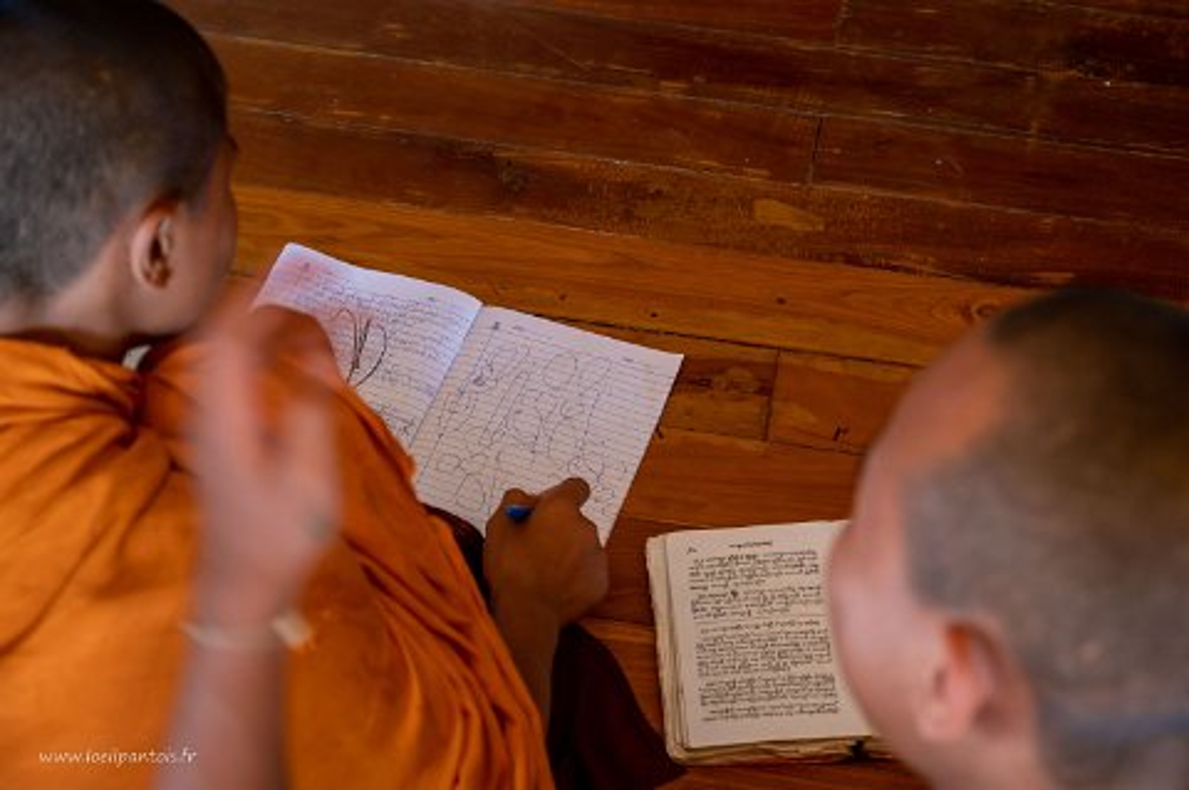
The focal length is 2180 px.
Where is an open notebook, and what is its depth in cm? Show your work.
Location: (484, 385)
Edge pixels: (266, 286), (642, 454)
Size in the image = √((642 - 266)² + (454 - 286)²) = 412 px
Actual size ≈ 32.0 cm
Depth = focal length × actual size / size in the image = 2180 × 32.0 / 412 = 169.3 cm
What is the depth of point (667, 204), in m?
1.852
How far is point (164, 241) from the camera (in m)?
1.225
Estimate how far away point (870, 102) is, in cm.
195.8
